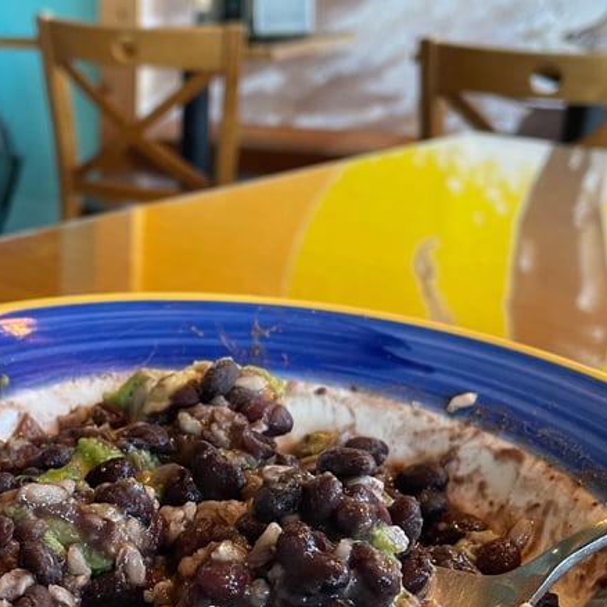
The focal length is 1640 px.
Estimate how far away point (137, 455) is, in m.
1.955
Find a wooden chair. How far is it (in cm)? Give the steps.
Pixel: (128, 129)
Endpoints: (54, 150), (241, 53)
Size in pixels = sqrt((241 - 54)^2 + (150 - 53)^2) = 211 px
Real size: about 43.9 cm
Distance = focal length * real size / size in pixels = 1640 * 43.9 / 211 = 341.2 cm
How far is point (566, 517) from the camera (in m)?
1.941
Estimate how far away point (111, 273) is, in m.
2.363
